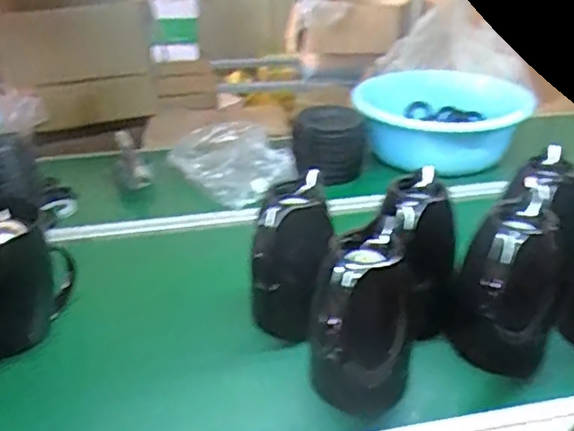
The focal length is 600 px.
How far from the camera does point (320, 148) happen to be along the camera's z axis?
49.01 inches

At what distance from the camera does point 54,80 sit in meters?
1.59

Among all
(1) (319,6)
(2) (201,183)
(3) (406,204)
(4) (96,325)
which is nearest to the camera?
(3) (406,204)

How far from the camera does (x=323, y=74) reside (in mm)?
2813

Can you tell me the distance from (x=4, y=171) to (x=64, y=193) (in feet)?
0.47

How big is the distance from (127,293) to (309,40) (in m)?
2.08

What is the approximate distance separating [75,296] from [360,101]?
69.0 cm

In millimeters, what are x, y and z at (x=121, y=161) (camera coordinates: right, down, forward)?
(-344, -112, 1239)

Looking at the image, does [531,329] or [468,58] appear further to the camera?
[468,58]

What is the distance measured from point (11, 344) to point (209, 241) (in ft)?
1.20

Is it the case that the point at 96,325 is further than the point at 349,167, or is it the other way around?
the point at 349,167

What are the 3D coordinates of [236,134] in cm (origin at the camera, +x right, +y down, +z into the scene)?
(-11.0, -17.9, 130.8)

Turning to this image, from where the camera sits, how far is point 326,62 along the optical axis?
2759 mm

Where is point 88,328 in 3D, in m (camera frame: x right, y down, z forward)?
(-0.296, 0.168, 0.889)

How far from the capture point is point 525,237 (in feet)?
2.26

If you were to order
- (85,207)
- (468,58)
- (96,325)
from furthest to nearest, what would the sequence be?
1. (468,58)
2. (85,207)
3. (96,325)

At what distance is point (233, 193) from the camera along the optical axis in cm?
115.5

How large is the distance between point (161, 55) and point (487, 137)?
126.6 centimetres

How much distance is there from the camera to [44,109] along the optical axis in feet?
5.30

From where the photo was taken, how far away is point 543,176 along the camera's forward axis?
0.84 metres

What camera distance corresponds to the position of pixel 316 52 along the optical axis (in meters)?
2.86

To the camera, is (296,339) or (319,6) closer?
(296,339)

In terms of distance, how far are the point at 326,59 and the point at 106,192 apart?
5.931 feet
